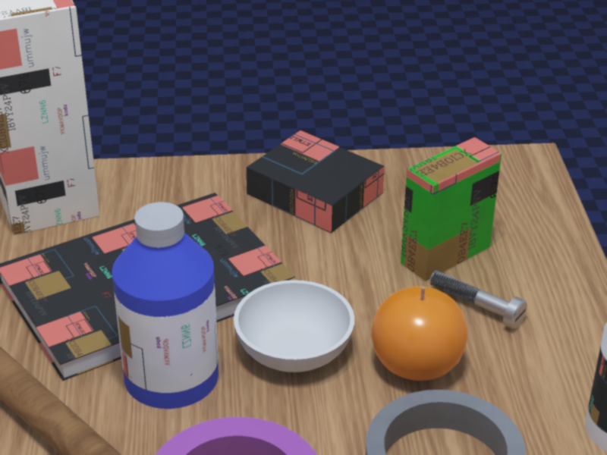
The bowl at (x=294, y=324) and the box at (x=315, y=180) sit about 150 millimeters from each other.
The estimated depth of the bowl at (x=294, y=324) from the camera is 877 millimeters.
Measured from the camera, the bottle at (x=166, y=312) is 765 millimeters away.
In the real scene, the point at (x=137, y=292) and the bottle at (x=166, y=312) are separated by 22 millimeters, point to point.
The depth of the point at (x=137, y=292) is 761 millimeters.
